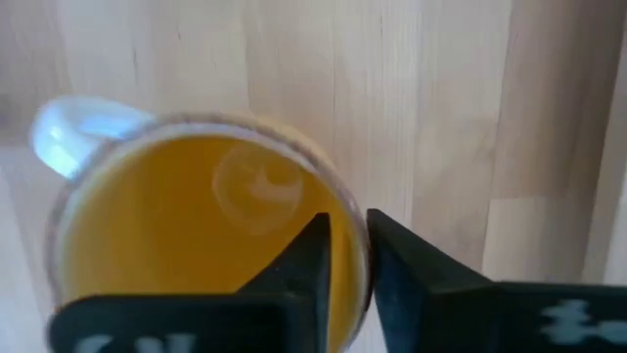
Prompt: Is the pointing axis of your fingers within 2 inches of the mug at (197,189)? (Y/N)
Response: N

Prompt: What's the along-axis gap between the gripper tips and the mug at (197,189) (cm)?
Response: 5.6 centimeters

